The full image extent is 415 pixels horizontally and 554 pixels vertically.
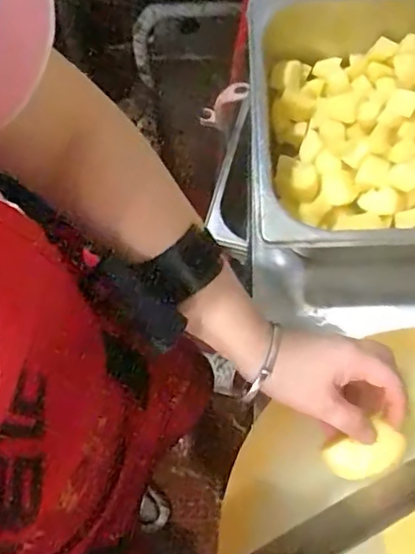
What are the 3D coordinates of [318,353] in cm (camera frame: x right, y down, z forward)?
(7.8, 5.3, 38.4)

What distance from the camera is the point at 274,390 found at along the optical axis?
38.8 cm

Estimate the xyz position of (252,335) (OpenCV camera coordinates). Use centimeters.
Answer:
(3.2, 4.0, 37.9)

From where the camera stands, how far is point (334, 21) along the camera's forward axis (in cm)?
53.9

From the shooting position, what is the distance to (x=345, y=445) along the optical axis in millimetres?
410

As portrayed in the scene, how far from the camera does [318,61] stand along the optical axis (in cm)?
56.7

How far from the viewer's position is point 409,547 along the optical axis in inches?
15.36

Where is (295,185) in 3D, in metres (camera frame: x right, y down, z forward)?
(0.082, -0.082, 0.512)

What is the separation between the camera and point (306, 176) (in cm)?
51.6

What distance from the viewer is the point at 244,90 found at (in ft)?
2.25

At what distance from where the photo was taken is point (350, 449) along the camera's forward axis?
408 millimetres

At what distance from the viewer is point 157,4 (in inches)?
48.98
